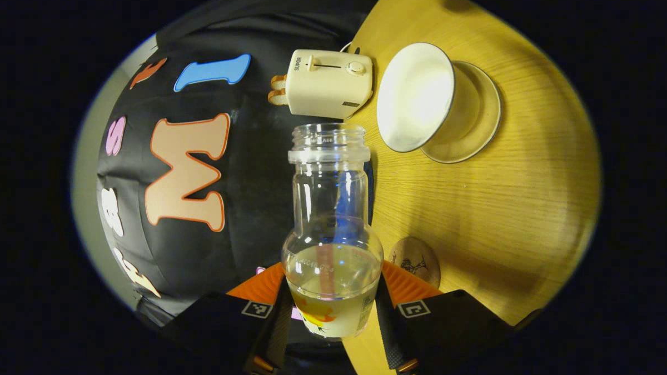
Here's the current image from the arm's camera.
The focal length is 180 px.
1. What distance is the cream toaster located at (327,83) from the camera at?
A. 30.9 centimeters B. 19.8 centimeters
A.
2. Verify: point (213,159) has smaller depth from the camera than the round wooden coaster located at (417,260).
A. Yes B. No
B.
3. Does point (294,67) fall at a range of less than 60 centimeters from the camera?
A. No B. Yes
B.
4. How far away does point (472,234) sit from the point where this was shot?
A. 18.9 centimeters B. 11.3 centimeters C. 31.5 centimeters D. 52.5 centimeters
B.
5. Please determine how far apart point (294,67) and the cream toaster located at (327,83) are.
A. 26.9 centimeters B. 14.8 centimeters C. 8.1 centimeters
C.
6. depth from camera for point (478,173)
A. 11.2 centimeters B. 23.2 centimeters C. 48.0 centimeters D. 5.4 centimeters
A.
